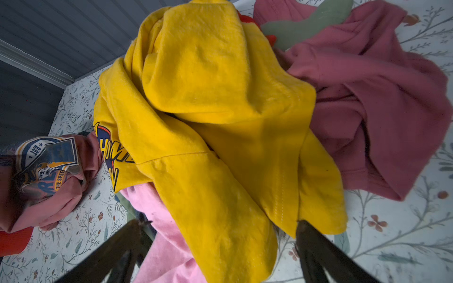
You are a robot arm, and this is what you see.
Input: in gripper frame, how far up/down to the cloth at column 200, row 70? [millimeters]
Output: Up: 74 mm.
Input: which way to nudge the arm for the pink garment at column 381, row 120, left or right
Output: Right.
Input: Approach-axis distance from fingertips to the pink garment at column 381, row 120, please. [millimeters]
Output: 67 mm.
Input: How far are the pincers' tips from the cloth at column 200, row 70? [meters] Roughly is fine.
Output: 0.12 m.
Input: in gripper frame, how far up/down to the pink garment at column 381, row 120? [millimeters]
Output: Up: 38 mm.
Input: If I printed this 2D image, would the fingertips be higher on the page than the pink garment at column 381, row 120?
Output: No.
